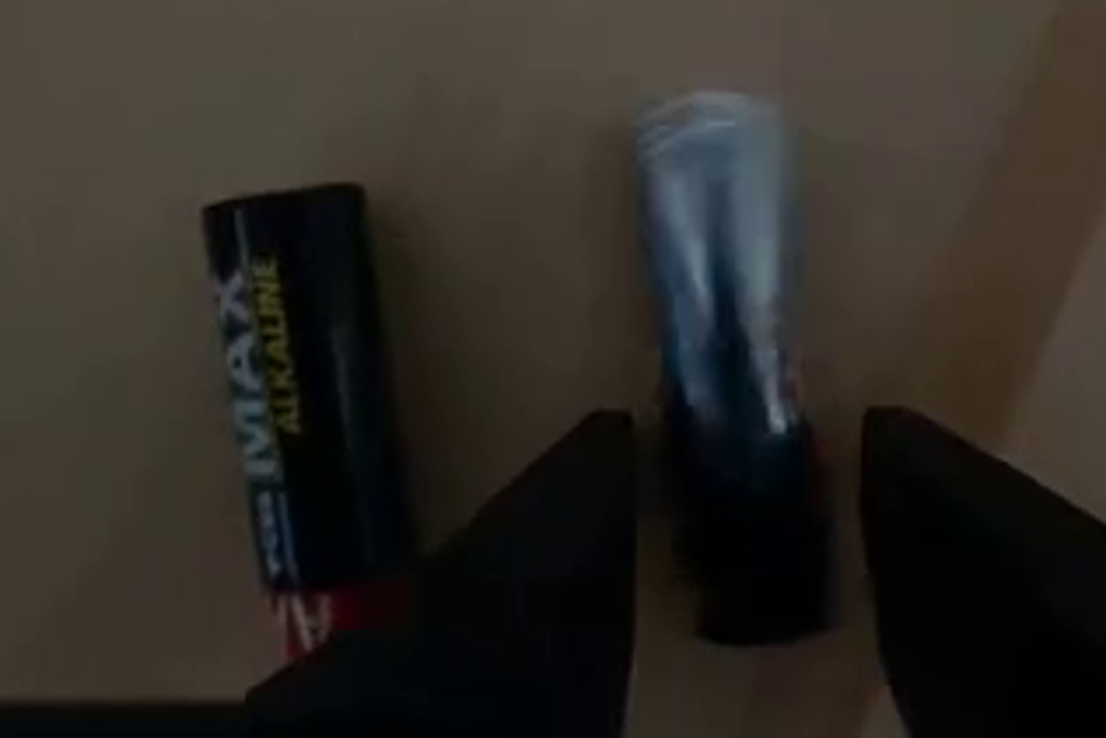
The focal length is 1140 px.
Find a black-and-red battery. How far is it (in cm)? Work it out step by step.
Pixel: (295, 410)
Edges: (281, 194), (340, 588)
Apparent size = √((340 − 281)² + (588 − 194)²) = 398 px
Actual size ≈ 3.4 cm
Distance from the camera = focal length × actual size / apparent size = 1140 × 3.4 / 398 = 9.7 cm
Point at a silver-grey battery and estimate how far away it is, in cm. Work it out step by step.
Pixel: (722, 337)
Edges: (707, 92), (763, 645)
Apparent size = √((763 − 707)² + (645 − 92)²) = 556 px
Actual size ≈ 5.3 cm
Distance from the camera = focal length × actual size / apparent size = 1140 × 5.3 / 556 = 10.9 cm
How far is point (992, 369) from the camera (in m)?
0.117
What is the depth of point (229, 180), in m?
0.109
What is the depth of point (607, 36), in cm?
11.3
